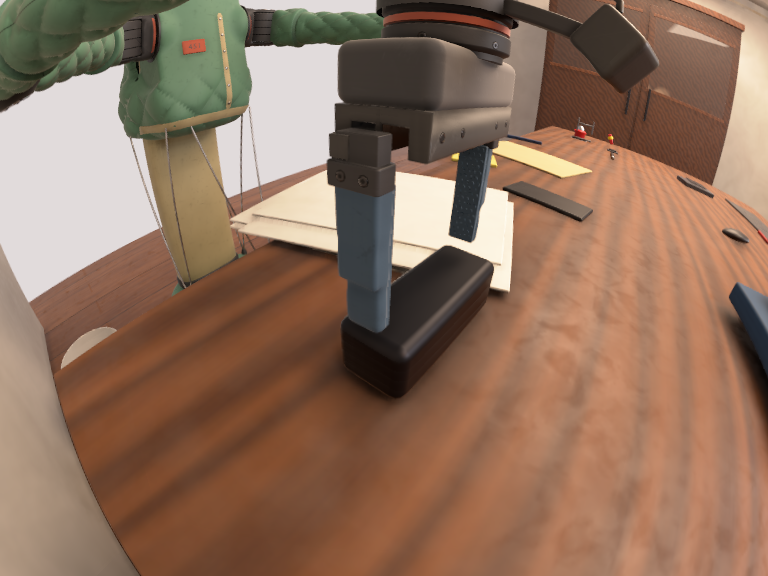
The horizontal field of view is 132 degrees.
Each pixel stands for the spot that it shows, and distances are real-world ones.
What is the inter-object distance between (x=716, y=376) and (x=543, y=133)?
4.656ft

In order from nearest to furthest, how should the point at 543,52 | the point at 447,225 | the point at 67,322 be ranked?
the point at 447,225 → the point at 67,322 → the point at 543,52

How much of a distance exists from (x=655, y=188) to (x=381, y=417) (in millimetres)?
1082

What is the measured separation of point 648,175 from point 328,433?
4.427 ft

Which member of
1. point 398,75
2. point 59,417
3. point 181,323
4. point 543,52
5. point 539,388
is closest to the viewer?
point 398,75

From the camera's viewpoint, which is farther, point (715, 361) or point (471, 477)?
point (715, 361)

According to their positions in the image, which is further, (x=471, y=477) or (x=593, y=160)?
(x=593, y=160)

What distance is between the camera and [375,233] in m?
0.13

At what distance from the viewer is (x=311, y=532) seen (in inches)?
5.09

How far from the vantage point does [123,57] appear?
49.5 cm

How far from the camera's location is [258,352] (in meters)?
0.23

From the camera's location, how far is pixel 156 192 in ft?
3.10

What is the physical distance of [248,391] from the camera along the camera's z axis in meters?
0.20

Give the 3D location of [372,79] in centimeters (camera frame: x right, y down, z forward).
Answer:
(-0.4, -7.8, 10.9)

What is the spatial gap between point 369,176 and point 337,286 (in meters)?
0.19

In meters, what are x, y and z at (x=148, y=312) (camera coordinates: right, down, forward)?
(-0.213, 0.022, 0.250)

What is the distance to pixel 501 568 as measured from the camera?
113 millimetres

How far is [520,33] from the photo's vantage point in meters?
2.97

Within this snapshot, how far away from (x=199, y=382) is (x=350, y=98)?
0.20m

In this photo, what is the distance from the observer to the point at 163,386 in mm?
191

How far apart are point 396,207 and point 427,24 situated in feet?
1.00

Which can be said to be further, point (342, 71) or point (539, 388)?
point (539, 388)

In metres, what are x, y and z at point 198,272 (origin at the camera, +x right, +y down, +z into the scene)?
(-0.733, -0.061, 1.181)
